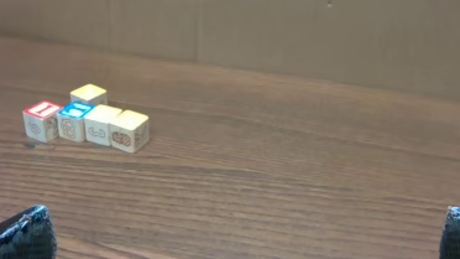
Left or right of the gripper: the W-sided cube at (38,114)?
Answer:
Left, no doubt.
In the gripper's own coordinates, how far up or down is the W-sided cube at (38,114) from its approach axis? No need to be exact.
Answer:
You'd move 13 cm down.
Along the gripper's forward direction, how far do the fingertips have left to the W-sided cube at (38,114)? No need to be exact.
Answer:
Approximately 29 cm.
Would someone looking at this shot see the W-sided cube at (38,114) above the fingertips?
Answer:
Yes.
